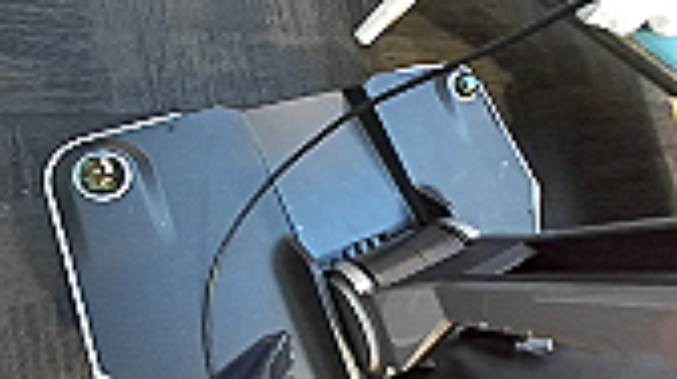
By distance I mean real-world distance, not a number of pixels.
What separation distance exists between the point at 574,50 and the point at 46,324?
5.387 ft

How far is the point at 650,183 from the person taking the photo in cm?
125.6

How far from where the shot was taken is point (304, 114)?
49.4cm

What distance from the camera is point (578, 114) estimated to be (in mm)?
1191

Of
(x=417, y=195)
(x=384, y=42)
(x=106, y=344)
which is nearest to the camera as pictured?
(x=106, y=344)

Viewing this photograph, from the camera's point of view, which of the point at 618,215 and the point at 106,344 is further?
the point at 618,215

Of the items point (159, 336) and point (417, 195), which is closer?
point (159, 336)

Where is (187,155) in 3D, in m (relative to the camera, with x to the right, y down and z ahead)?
(-0.173, -0.052, 0.426)

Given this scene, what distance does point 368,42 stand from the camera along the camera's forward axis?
0.91 m

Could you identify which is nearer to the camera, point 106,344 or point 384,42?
point 106,344

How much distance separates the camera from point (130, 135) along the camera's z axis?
0.41 metres

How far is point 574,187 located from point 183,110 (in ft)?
3.63

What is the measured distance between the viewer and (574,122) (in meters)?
1.17

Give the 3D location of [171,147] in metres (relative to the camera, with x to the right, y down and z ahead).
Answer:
(-0.190, -0.061, 0.422)

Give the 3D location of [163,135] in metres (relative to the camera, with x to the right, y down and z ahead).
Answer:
(-0.200, -0.076, 0.423)

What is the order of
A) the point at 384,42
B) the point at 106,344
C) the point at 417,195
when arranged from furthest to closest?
the point at 384,42 → the point at 417,195 → the point at 106,344

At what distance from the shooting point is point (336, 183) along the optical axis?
0.50 meters

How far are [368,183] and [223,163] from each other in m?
0.20

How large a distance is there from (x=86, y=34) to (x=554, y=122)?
124.3cm

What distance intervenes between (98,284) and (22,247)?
31.5 centimetres

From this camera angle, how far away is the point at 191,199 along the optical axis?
1.348ft

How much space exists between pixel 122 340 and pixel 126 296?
4.2 cm

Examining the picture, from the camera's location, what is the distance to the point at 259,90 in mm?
773
